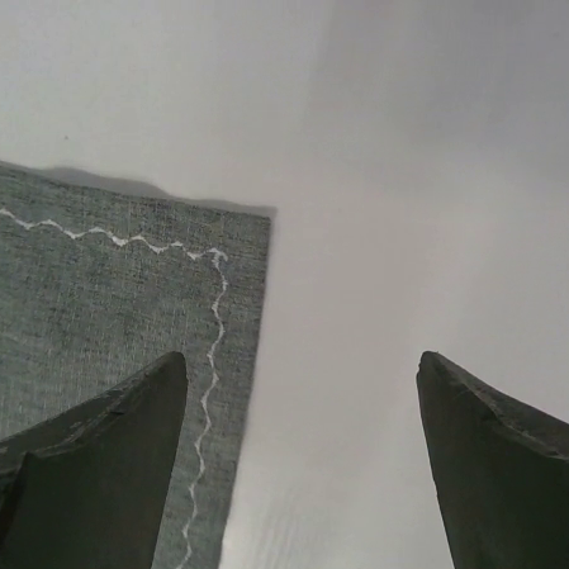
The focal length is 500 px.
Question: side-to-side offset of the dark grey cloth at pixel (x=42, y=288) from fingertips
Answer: left by 11.4 centimeters

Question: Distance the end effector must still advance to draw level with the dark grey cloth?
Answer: 6.0 centimeters

